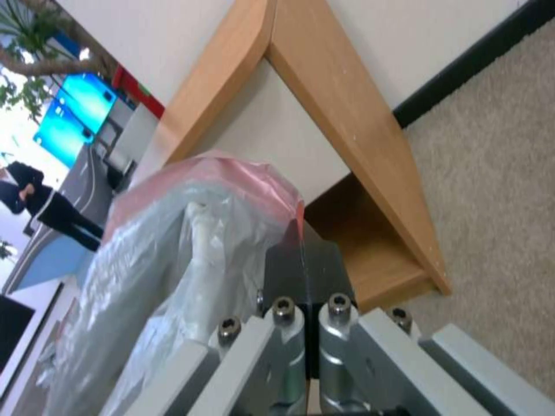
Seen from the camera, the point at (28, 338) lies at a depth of 442.3 cm.
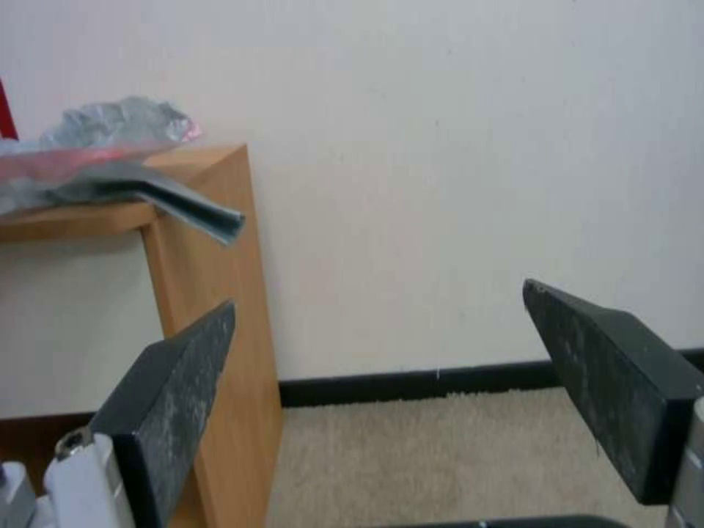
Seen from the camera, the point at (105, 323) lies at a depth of 35.5 cm.
